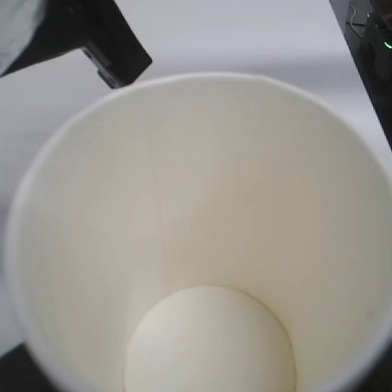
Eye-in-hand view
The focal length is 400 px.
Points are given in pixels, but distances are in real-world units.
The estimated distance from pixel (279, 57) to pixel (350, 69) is 70 mm.
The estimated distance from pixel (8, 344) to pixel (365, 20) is 2218 mm.
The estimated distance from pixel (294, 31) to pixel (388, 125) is 1195 mm.
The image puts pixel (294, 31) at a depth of 450 mm.
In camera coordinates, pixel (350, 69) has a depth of 375 mm.
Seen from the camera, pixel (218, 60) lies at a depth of 410 mm.
